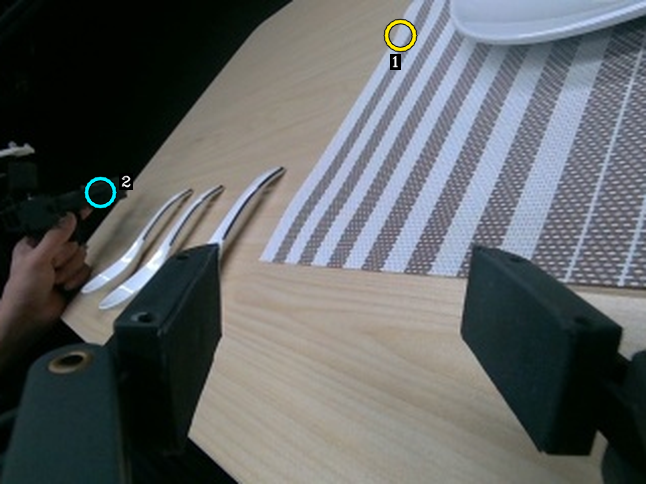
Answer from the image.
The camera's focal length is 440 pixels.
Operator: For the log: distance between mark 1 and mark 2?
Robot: Best guess: 32.6 centimetres.
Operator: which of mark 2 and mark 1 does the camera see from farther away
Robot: Mark 2 is more distant.
